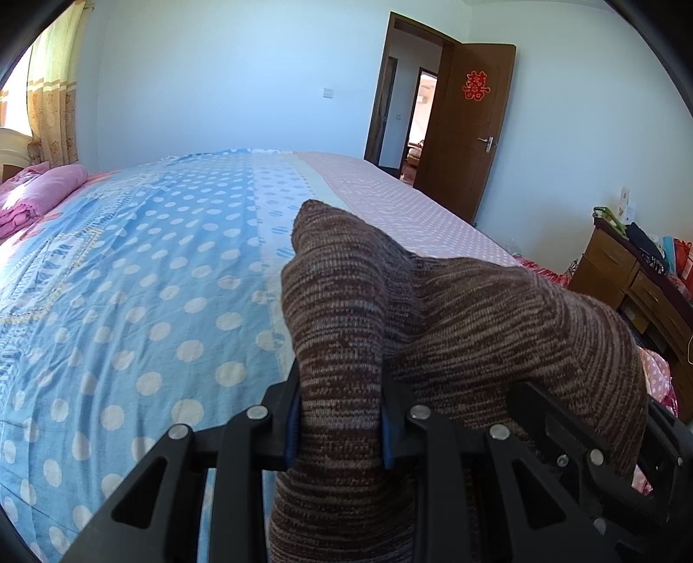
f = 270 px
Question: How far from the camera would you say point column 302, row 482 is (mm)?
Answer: 75

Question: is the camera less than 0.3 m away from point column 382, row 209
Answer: nope

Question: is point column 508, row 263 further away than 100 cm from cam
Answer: nope

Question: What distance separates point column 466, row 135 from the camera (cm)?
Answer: 195.2

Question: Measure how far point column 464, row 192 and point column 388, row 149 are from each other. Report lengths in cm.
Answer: 216.5

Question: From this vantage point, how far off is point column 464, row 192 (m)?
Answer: 2.172

